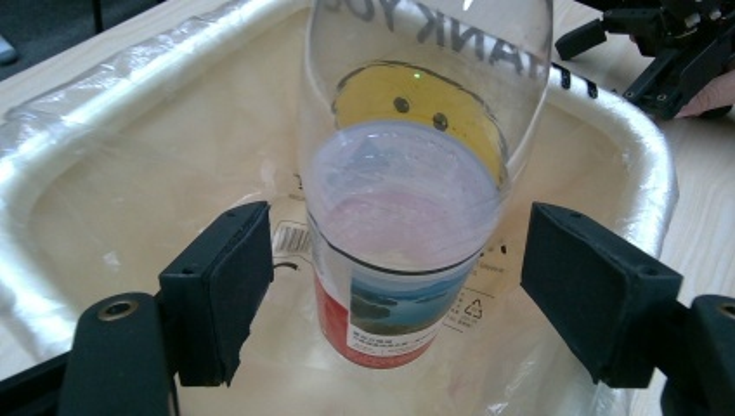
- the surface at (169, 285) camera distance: 6.6 centimeters
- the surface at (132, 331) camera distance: 5.8 centimeters
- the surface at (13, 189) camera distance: 9.9 centimeters
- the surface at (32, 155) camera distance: 10.3 centimeters
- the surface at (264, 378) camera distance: 20.4 centimeters
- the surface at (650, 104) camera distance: 27.4 centimeters
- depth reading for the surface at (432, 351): 21.3 centimeters
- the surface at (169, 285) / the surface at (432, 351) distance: 17.7 centimeters
